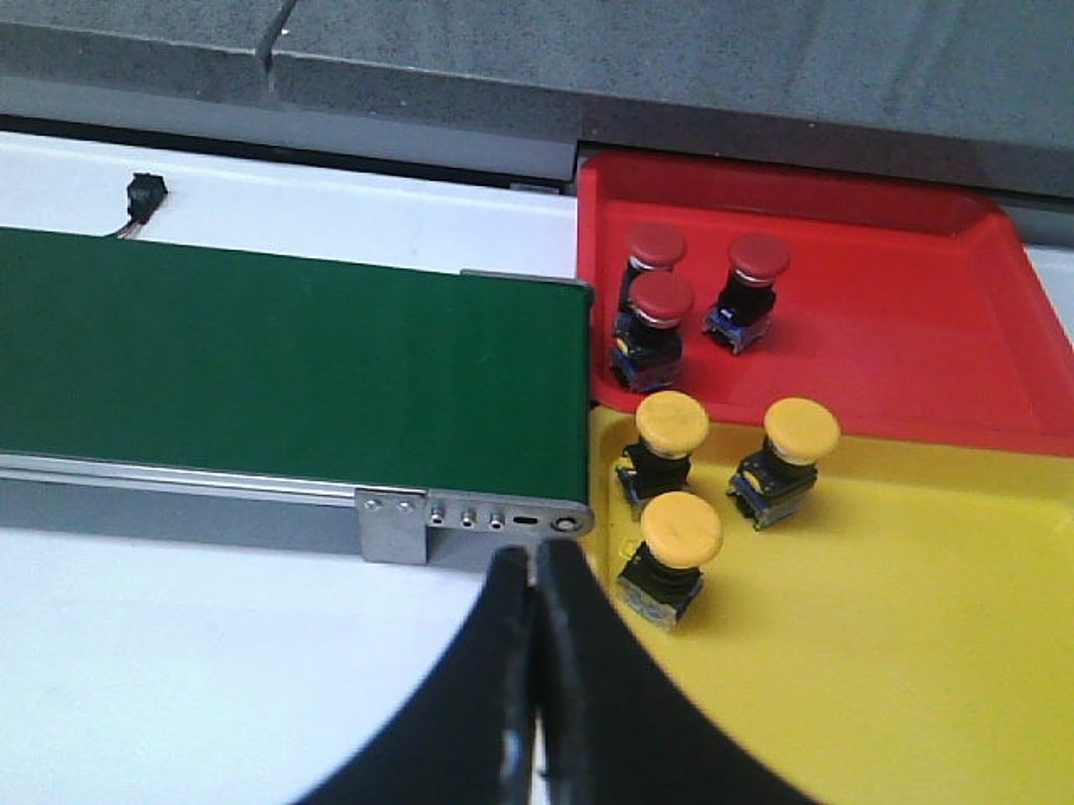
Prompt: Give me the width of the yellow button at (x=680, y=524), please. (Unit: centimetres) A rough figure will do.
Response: approximately 4 centimetres

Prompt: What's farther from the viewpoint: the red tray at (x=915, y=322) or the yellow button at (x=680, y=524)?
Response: the red tray

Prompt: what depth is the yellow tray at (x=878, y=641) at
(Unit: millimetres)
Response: approximately 433 millimetres

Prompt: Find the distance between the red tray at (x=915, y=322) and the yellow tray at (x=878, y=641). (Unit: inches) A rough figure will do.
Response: approximately 10 inches

